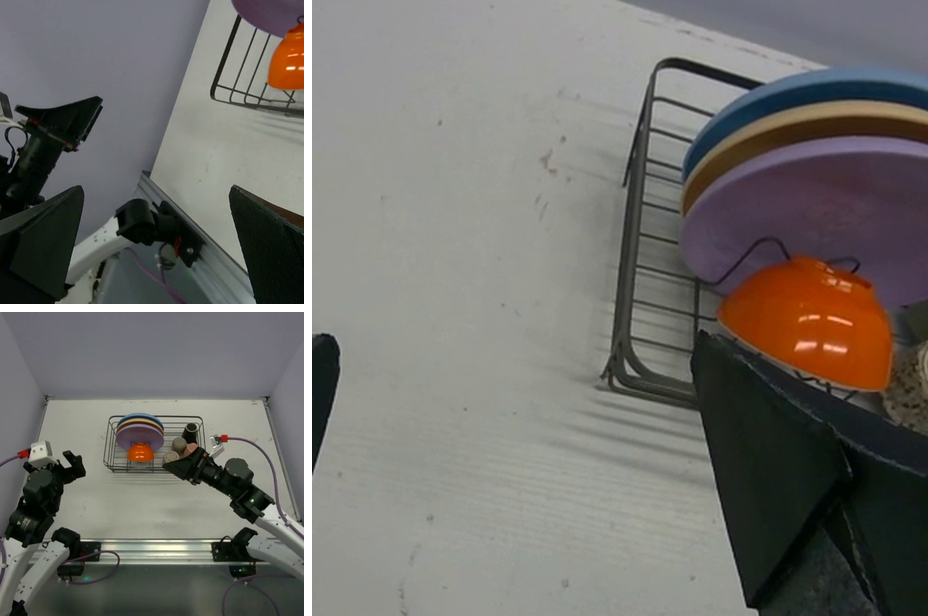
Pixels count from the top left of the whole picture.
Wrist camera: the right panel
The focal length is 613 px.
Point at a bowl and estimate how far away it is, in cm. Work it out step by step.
Position in the image: (808, 323)
Edges: (736, 288), (892, 348)
Size in pixels = √((892 − 736)² + (348 − 288)²) = 167 px
Physical size ≈ 10.4 cm
Depth = focal length × physical size / size in pixels = 613 × 10.4 / 167 = 38.2 cm
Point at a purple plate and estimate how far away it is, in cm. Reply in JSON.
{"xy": [846, 221], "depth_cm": 40.5}
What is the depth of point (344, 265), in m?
0.436
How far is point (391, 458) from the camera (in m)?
0.386
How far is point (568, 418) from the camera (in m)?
0.424
